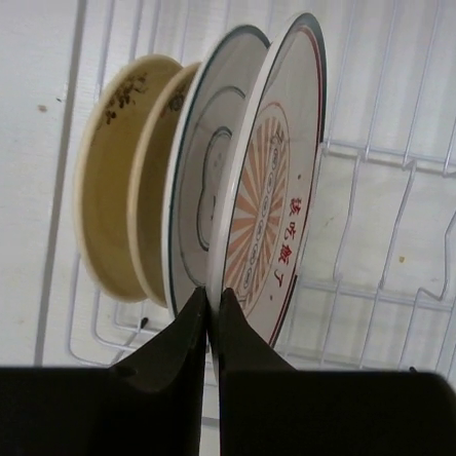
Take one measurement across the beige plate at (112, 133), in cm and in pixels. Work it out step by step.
Real size ≈ 12.1 cm
Edge pixels: (101, 287), (138, 60)
Apparent size = √((138 − 101)² + (287 − 60)²) = 230 px
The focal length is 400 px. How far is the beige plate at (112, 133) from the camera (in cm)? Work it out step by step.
Distance from the camera = focal length × real size ÷ apparent size = 400 × 12.1 ÷ 230 = 21.0 cm
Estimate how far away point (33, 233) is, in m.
0.340
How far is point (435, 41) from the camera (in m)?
0.314
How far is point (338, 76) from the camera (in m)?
0.319
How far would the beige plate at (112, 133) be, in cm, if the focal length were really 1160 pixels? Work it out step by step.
Distance from the camera = focal length × real size ÷ apparent size = 1160 × 12.1 ÷ 230 = 61.0 cm
